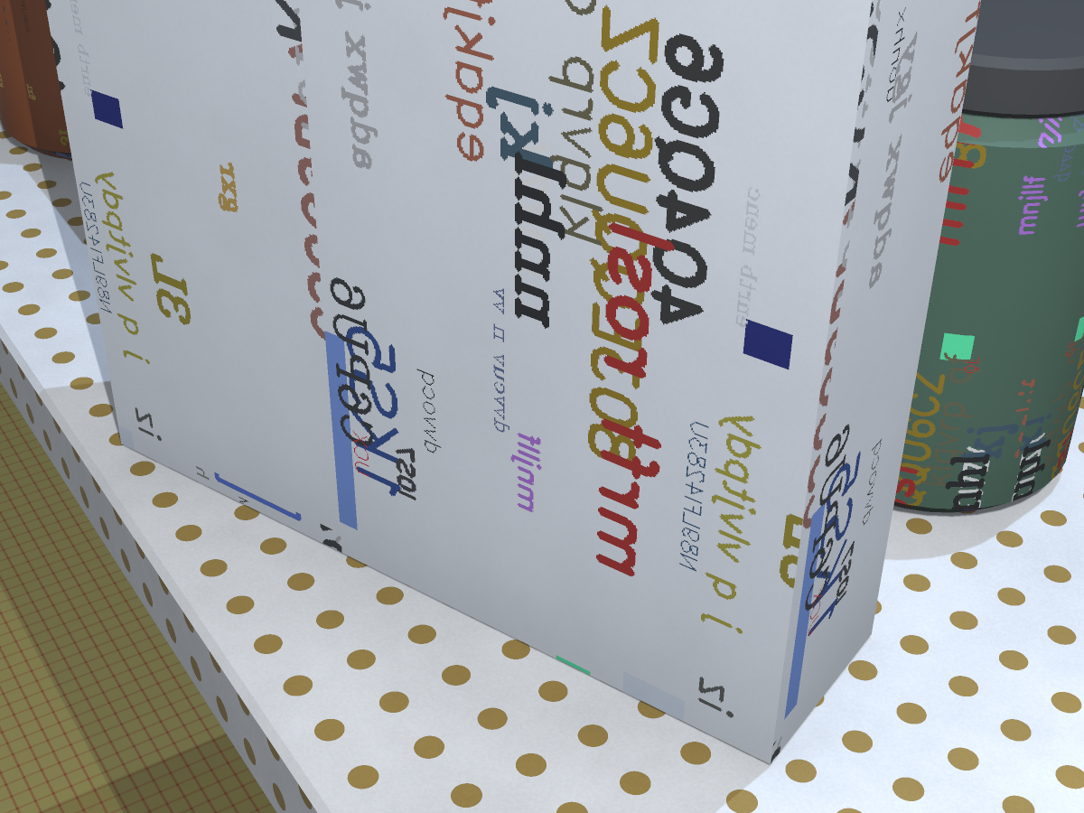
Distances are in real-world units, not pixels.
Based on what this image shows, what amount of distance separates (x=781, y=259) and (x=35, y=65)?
391mm

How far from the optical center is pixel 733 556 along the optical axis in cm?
34.3

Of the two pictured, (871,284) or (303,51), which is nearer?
(871,284)

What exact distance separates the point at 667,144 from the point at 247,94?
11.2 cm

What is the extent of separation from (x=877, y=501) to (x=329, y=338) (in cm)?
13.6

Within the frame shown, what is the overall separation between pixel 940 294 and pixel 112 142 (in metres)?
0.21

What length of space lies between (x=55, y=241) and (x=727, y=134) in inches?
13.59

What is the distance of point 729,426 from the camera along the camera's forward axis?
326 millimetres

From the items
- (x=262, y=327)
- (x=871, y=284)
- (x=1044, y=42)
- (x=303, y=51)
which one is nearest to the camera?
(x=871, y=284)

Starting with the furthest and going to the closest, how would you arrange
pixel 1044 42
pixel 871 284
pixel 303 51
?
pixel 1044 42, pixel 303 51, pixel 871 284

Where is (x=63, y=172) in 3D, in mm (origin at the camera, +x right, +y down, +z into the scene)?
(-184, -90, 614)

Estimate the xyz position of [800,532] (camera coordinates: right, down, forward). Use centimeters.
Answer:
(5.3, 2.6, 32.8)

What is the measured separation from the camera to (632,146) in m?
0.31

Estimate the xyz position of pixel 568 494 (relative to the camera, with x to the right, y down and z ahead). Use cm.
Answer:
(0.6, 2.0, 36.4)

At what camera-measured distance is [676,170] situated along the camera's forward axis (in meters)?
0.30

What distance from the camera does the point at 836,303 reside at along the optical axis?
299 millimetres

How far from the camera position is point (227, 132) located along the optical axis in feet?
1.23

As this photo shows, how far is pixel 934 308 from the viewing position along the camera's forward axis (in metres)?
0.40

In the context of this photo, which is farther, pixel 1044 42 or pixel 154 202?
pixel 154 202

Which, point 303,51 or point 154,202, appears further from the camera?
point 154,202

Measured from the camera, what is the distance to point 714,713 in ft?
1.22

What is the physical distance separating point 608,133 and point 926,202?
0.222 feet

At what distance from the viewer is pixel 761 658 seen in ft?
1.16
